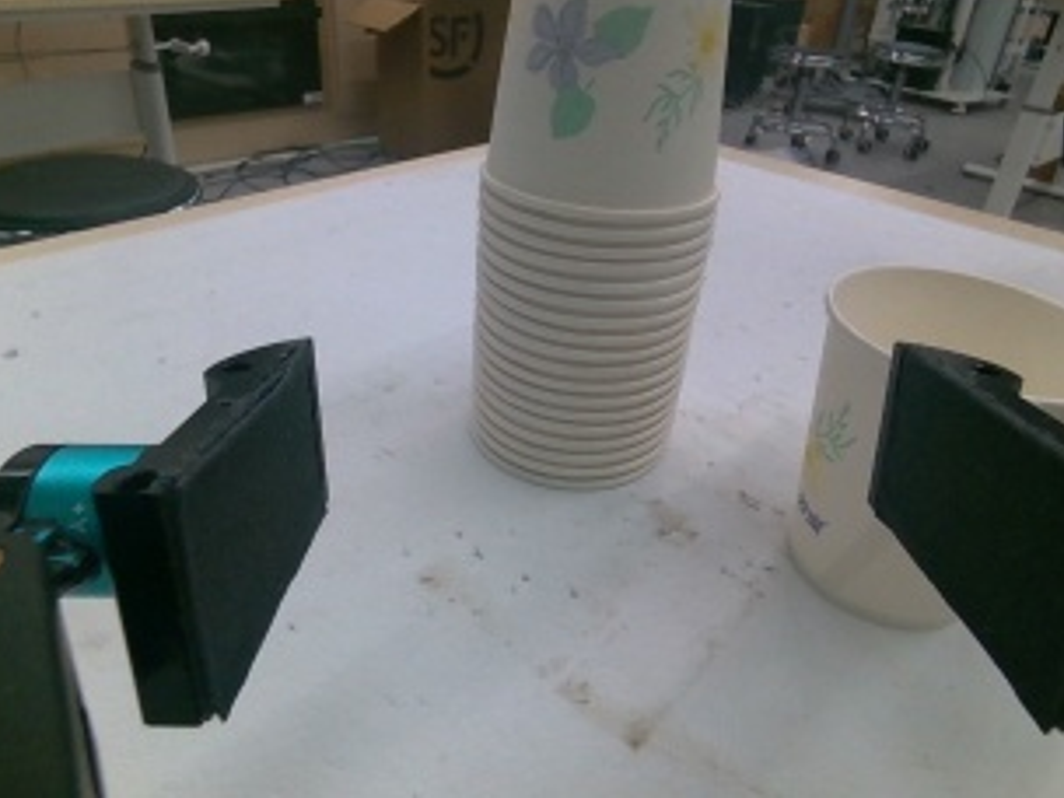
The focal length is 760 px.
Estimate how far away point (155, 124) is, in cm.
176.1
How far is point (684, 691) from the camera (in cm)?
18.6
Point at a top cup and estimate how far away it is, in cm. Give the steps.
Location: (607, 120)
Edge pixels: (502, 70), (718, 88)
Apparent span = √((718 - 502)² + (88 - 70)²) = 217 px
True span ≈ 5.7 cm
Distance from the camera = focal length · true span / apparent span = 760 · 5.7 / 217 = 20.0 cm
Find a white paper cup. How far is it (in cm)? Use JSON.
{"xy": [943, 309], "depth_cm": 21.7}
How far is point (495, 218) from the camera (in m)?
0.219
